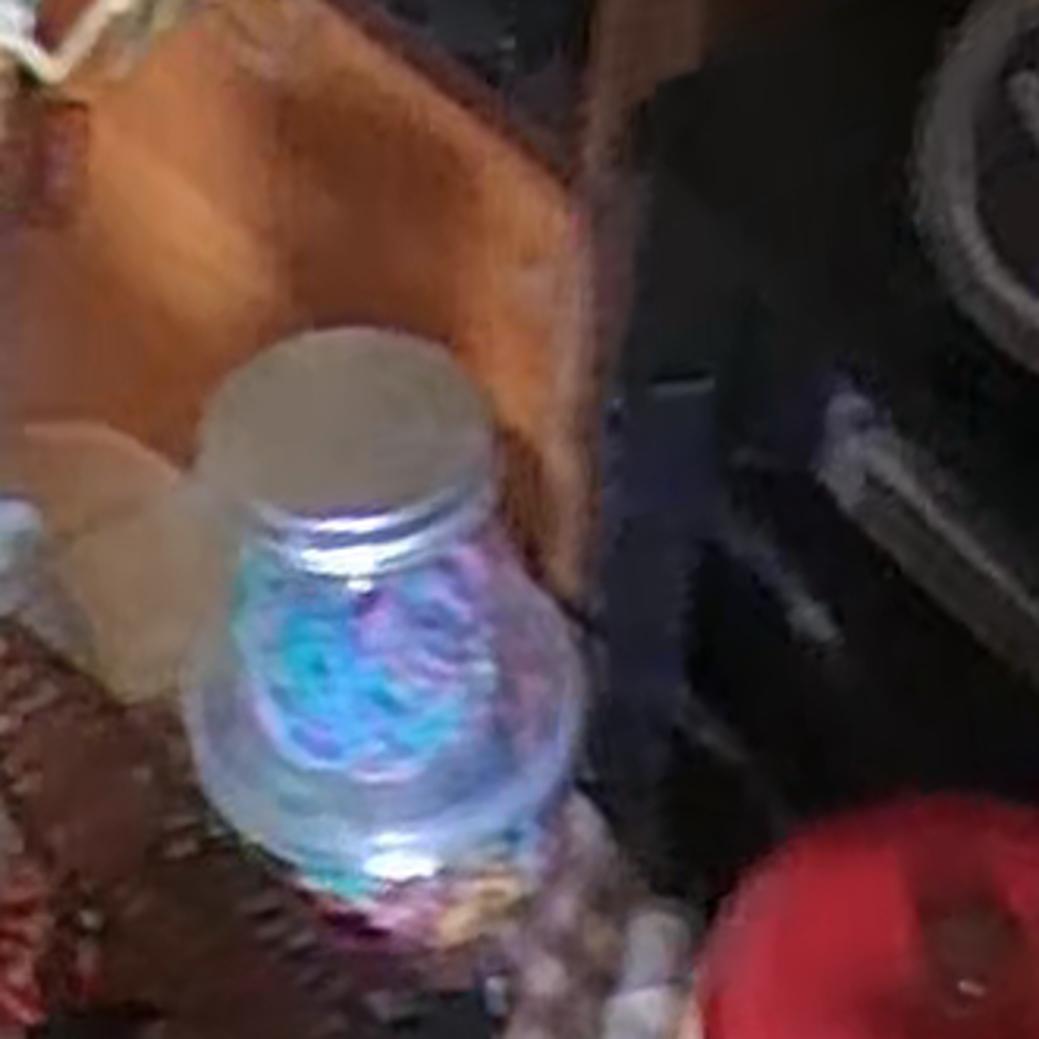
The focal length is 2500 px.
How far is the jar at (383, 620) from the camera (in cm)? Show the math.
Edge pixels: (383, 329), (387, 918)
True span ≈ 12.1 cm
Apparent span = sqrt((387 - 383)^2 + (918 - 329)^2) = 589 px
Depth = focal length * true span / apparent span = 2500 * 12.1 / 589 = 51.4 cm
